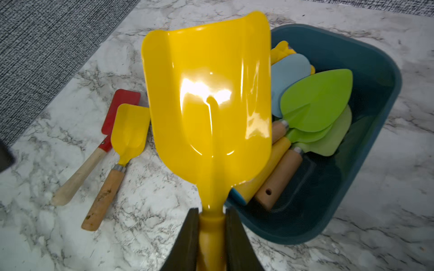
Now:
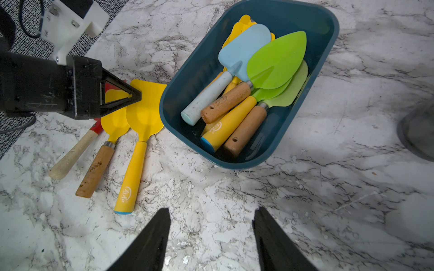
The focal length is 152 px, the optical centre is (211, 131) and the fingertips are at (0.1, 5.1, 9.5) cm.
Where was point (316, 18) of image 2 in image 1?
[369, 60]
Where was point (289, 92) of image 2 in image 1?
[330, 139]
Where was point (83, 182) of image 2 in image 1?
[90, 212]
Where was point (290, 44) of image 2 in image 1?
[333, 82]
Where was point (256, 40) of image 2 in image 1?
[293, 71]
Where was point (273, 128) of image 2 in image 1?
[307, 178]
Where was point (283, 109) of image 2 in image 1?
[321, 157]
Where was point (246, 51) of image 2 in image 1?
[280, 82]
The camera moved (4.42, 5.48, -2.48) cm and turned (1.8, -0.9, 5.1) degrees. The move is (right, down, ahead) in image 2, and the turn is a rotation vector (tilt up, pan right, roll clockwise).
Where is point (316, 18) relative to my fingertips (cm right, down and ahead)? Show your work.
In image 1: (369, 60)
Lens distortion: small
With the camera's turn undone = (369, 60) rotated by (-1.8, 0.9, -5.1) degrees = (365, 51)
Parallax in x = 365 - 316 = 49 px
Pixels from centre = 365 - 211 = 154 px
Depth = (focal length * move right - pixels from centre * move ahead) / parallax = (152 * 4.42 - 154 * (-2.48)) / 49 = (671.84 - (-381.92)) / 49 = 1053.76 / 49 = 21.5 cm
Right of the camera ≈ 15.0 cm
Down from the camera ≈ -14.9 cm
Offset = (right, down, depth) - fingertips = (15.0, -14.9, 21.5) - (0.1, 5.1, 9.5) = (14.9, -20.0, 12.0) cm
Between the fingers? no
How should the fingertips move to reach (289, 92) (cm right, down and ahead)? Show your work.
In image 1: (330, 139)
Lens distortion: small
With the camera's turn undone = (330, 139) rotated by (-1.8, 0.9, -5.1) degrees = (334, 133)
Parallax in x = 334 - 289 = 45 px
Pixels from centre = 334 - 211 = 123 px
Depth = (focal length * move right - pixels from centre * move ahead) / parallax = (152 * 4.42 - 123 * (-2.48)) / 45 = (671.84 - (-305.04)) / 45 = 976.88 / 45 = 21.7 cm
Right of the camera ≈ 11.3 cm
Down from the camera ≈ -5.2 cm
Offset = (right, down, depth) - fingertips = (11.3, -5.2, 21.7) - (0.1, 5.1, 9.5) = (11.2, -10.3, 12.2) cm
Between the fingers? no
